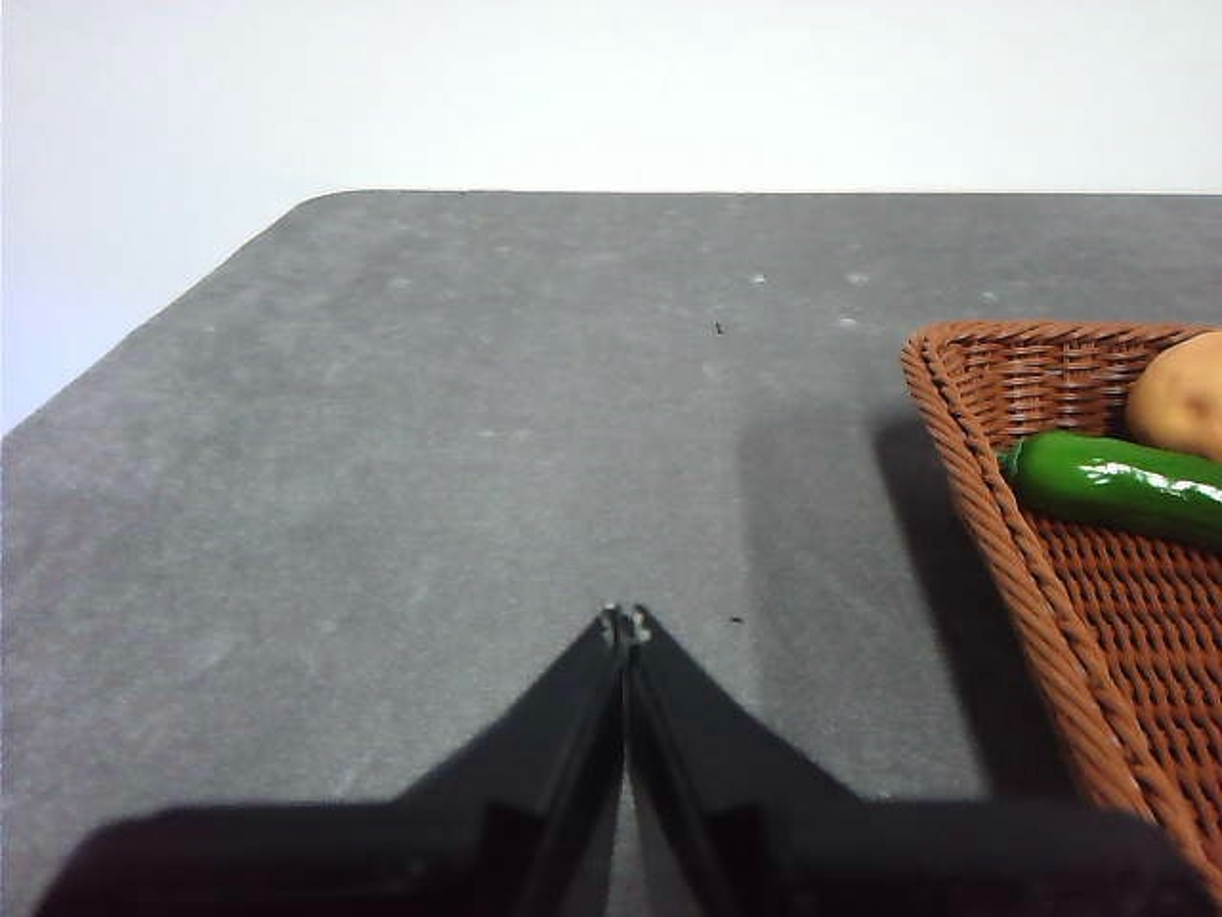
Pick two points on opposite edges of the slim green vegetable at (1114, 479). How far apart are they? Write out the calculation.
Actual size ≈ 3.1 cm
Edge pixels: (1106, 523), (1122, 441)
Size in pixels = √((1122 - 1106)² + (523 - 441)²) = 84 px
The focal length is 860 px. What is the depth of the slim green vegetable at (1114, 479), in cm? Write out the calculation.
Distance = focal length × actual size / size in pixels = 860 × 3.1 / 84 = 31.7 cm
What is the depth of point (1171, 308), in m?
0.52
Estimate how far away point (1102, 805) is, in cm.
17.5
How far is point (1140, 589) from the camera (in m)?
0.30
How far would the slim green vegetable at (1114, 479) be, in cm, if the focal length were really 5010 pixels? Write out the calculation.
Distance = focal length × actual size / size in pixels = 5010 × 3.1 / 84 = 184.9 cm
